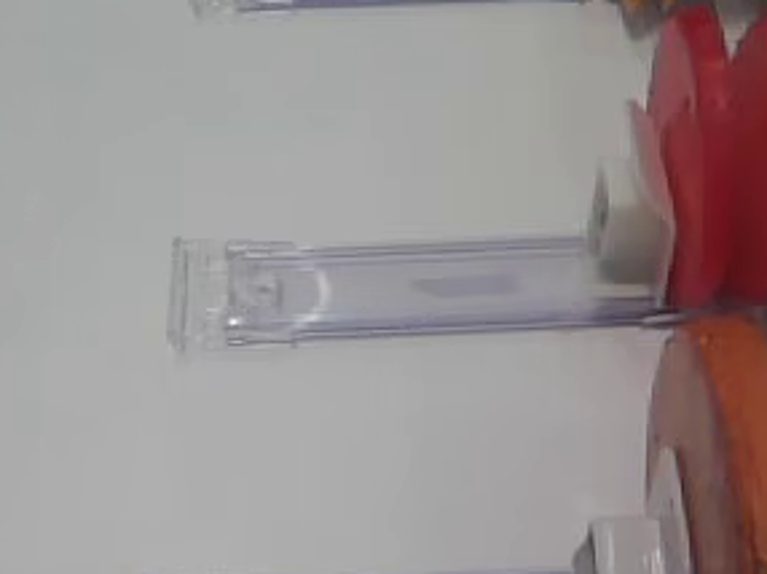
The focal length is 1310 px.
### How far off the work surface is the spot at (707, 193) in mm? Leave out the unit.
65

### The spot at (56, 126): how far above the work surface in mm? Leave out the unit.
0

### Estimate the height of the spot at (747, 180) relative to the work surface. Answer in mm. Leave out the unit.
62

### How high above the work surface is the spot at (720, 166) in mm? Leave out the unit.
71

